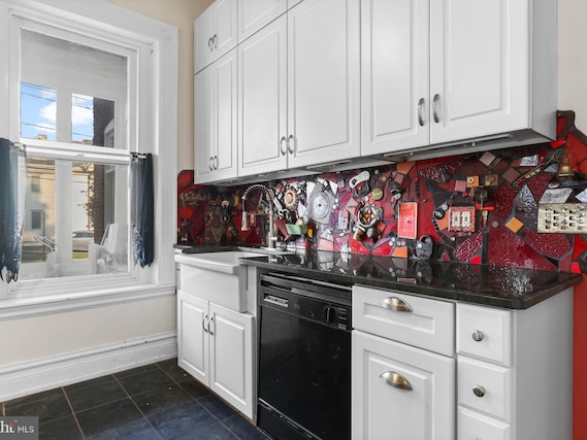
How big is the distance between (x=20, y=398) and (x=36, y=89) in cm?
199

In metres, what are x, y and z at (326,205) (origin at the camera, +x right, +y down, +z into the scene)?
(0.21, -0.09, 2.38)

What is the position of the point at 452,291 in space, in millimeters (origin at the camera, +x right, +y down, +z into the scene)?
(477, 214, 1100)

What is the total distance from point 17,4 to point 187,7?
117 centimetres

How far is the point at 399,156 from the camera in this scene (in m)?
1.81

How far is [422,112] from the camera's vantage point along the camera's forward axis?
1.49 metres

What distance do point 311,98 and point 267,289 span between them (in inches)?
40.4

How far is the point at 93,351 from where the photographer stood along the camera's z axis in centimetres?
260

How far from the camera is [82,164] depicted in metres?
2.67

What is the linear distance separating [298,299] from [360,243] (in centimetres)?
70

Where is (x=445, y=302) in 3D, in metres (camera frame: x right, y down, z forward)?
(0.47, 0.26, 1.13)

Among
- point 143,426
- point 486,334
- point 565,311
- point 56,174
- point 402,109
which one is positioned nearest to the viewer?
point 486,334

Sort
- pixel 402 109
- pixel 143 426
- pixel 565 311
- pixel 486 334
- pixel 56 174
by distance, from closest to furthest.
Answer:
pixel 486 334
pixel 565 311
pixel 402 109
pixel 143 426
pixel 56 174

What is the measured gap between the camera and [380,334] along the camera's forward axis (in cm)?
131

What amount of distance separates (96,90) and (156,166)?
2.23 ft

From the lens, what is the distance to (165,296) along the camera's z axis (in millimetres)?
2942

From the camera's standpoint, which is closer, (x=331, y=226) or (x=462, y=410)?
(x=462, y=410)

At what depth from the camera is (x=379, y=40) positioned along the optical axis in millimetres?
1637

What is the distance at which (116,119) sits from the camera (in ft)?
9.25

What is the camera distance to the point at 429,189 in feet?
6.09

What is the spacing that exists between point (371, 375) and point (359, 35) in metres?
1.48

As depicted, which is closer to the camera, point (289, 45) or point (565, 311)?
point (565, 311)
